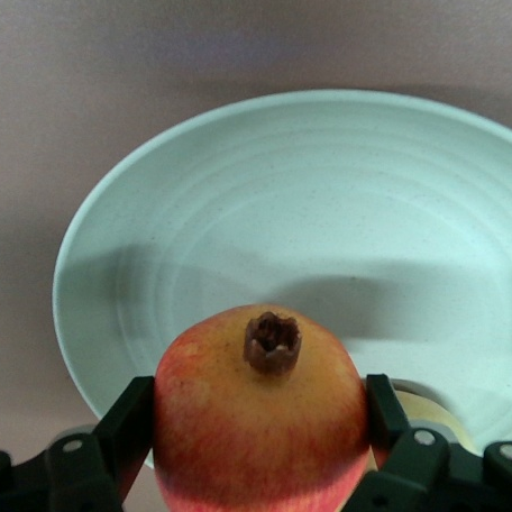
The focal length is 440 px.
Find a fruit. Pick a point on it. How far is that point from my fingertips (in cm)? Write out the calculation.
Where the fingertips would meet: pixel (262, 402), depth ≈ 16.4 cm
Fruit: pixel (262, 411), depth ≈ 11.7 cm
Forward = object depth - fingertip depth = 11.7 - 16.4 = -4.7 cm
Right of the fingertips ≈ 0.3 cm
Down from the fingertips ≈ -1.5 cm
Distance = √(forward² + right² + down²) = √((-4.7)² + 0.3² + (-1.5)²) = 4.9 cm
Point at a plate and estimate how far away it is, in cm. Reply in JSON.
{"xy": [472, 271], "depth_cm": 16.2}
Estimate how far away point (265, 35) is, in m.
0.13
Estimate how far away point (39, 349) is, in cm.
21.9
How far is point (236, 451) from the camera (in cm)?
11.2
